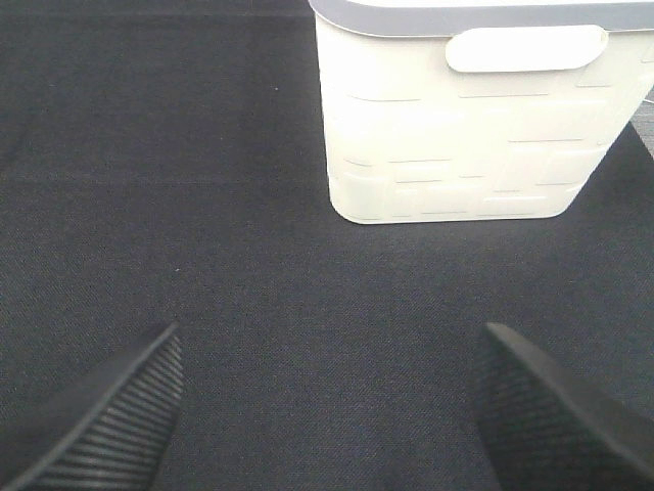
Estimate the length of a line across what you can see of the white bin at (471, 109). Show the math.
True size ≈ 19.6 cm
Edges: (323, 112), (634, 112)
Size in the image = 634 − 323 = 311 px
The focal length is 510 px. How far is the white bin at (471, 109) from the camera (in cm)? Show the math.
Distance from the camera = focal length × true size ÷ size in the image = 510 × 19.6 ÷ 311 = 32.1 cm
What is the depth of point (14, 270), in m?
0.396
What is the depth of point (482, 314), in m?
0.374
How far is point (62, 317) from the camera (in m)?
0.371
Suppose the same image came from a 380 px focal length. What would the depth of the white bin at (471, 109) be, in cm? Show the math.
Distance from the camera = focal length × true size ÷ size in the image = 380 × 19.6 ÷ 311 = 23.9 cm
